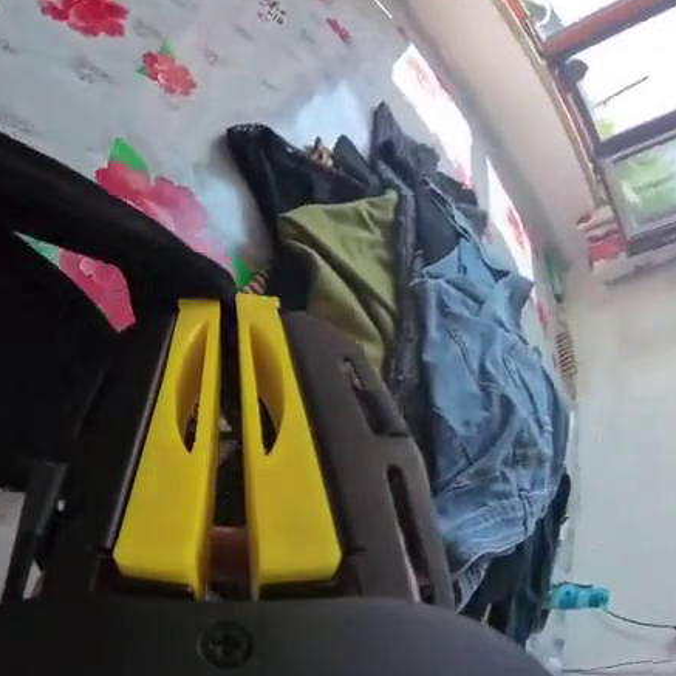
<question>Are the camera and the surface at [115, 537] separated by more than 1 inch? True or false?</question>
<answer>True.</answer>
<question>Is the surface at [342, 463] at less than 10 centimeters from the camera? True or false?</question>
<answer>True.</answer>
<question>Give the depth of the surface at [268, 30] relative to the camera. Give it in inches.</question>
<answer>25.2 inches.</answer>
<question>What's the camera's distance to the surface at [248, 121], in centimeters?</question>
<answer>53.1 centimeters.</answer>
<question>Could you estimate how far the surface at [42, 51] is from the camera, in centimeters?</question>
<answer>30.9 centimeters.</answer>
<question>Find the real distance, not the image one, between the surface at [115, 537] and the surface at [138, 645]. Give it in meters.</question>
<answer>0.021 meters.</answer>
